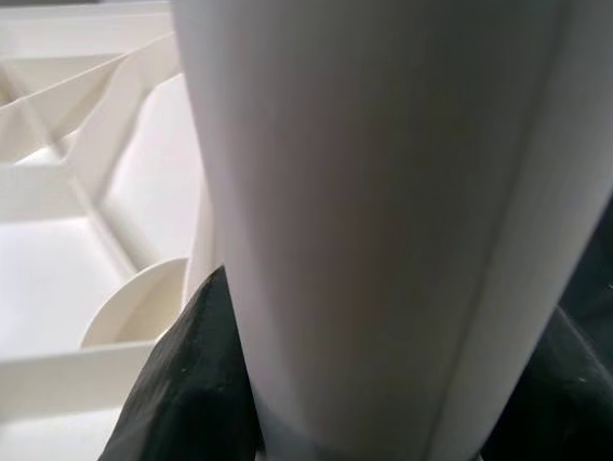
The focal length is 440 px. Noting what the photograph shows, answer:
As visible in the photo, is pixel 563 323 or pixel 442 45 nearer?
pixel 442 45

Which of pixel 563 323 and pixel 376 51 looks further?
pixel 563 323

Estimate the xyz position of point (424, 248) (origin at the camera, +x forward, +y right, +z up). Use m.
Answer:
(0.048, 0.013, -0.002)

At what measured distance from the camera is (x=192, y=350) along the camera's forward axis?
0.06m

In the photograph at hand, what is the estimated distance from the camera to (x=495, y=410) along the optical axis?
0.191 feet

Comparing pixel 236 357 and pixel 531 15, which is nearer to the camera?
pixel 531 15

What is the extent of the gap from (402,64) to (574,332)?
0.05 metres

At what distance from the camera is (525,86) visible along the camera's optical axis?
0.131 feet

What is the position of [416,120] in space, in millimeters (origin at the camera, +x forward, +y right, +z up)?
(42, 11, 11)

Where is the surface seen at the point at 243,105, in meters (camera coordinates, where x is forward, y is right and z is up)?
(0.047, -0.007, 0.013)

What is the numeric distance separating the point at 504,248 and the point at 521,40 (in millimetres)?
22

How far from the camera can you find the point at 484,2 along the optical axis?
0.04 metres

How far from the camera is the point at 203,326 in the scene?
65mm

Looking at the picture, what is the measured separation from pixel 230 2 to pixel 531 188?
36 mm

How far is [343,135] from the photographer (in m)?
0.04

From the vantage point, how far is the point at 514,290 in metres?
0.05

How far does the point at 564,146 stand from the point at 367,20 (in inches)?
0.94

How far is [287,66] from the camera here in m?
0.04

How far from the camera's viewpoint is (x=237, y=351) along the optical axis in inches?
2.42
